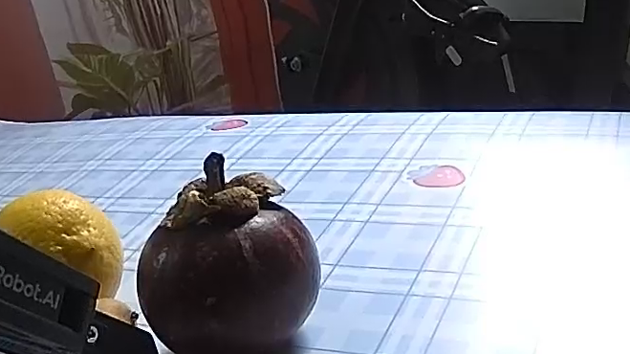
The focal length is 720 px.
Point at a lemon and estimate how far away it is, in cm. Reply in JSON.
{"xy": [61, 224], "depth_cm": 25.1}
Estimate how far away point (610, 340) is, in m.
0.204
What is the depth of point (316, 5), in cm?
116.9
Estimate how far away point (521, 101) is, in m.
0.924
